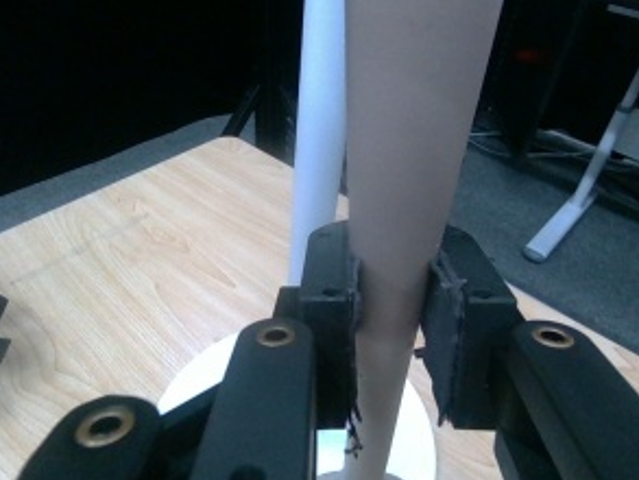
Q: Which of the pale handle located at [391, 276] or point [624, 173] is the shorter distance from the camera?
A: The pale handle located at [391, 276]
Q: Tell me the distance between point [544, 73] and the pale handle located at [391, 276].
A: About 185.1 centimetres
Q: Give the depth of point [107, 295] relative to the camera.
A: About 45.4 centimetres
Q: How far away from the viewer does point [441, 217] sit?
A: About 8.0 centimetres
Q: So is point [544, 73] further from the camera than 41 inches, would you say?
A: Yes
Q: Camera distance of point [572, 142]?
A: About 199.2 centimetres
